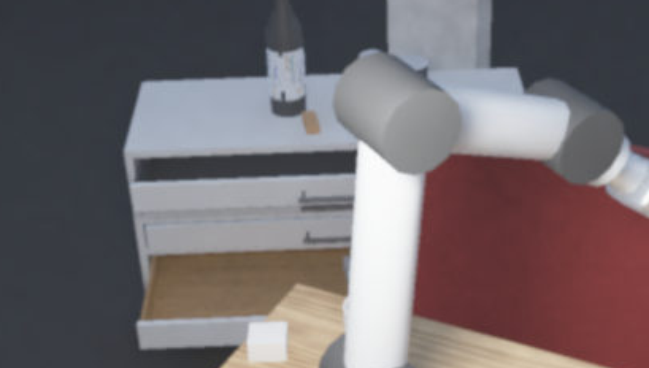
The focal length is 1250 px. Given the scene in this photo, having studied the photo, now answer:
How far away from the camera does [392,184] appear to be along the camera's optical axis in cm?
124.1

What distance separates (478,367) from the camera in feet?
5.294

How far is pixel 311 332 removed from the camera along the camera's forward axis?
169.3cm

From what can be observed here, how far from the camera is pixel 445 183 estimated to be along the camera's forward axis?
6.550 ft

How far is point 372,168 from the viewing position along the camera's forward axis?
48.88 inches

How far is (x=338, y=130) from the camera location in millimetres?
2604

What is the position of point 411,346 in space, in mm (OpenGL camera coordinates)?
(116, -217, -1657)

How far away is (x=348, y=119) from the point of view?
123.9 centimetres

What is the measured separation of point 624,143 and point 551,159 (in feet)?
0.334

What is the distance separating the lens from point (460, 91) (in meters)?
1.278

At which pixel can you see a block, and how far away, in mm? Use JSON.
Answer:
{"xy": [267, 341], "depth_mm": 1633}

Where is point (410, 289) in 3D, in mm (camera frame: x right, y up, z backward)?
(91, -112, -1319)
